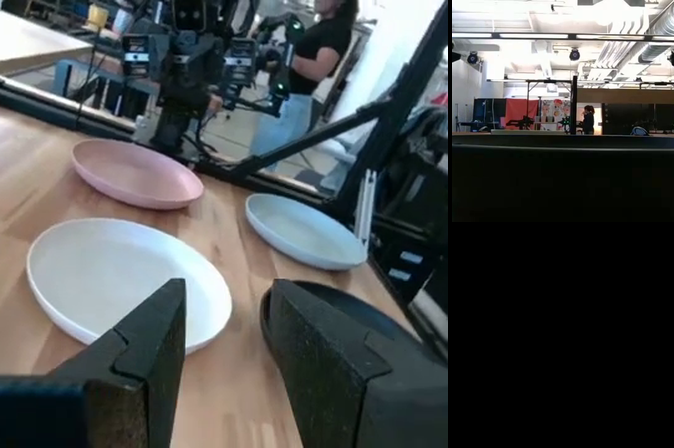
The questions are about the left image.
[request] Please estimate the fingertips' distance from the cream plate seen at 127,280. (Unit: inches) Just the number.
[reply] 11.5
